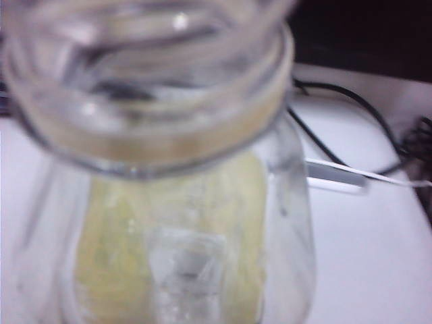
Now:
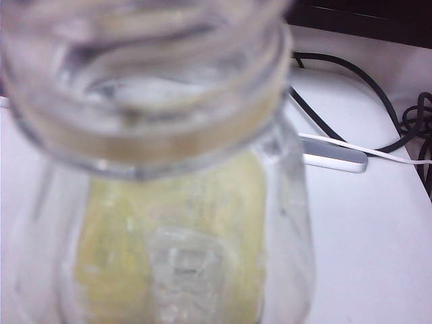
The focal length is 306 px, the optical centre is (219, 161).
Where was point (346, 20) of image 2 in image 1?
[343, 55]
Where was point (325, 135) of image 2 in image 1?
[328, 160]
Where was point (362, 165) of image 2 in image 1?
[362, 188]
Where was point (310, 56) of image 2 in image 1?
[311, 85]
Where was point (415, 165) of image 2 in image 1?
[415, 188]
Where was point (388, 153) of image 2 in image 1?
[388, 177]
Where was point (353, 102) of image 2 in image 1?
[353, 127]
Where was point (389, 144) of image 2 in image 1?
[389, 168]
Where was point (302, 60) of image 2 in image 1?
[304, 87]
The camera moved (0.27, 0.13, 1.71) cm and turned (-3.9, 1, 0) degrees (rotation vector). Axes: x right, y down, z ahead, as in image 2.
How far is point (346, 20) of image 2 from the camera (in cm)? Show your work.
Match in image 1: (343, 55)
Lens distortion: small
Without the rotation = (343, 55) rotated by (3.9, -1, 0) degrees = (340, 32)
Disparity in y = 32 - 20 = 12 px
Pixels from centre = 32 - 161 = -129 px
Depth = (focal length * move down - pixels from centre * move ahead) / disparity = (306 * 0.13 - (-129) * 1.71) / 12 = (39.78 - (-220.59)) / 12 = 260.37 / 12 = 21.7 cm
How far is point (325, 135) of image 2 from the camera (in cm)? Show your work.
Match in image 1: (328, 160)
Lens distortion: small
Without the rotation = (328, 160) rotated by (3.9, -1, 0) degrees = (322, 139)
Disparity in y = 139 - 135 = 4 px, too small to triangulate
Depth ≈ 26.5 cm
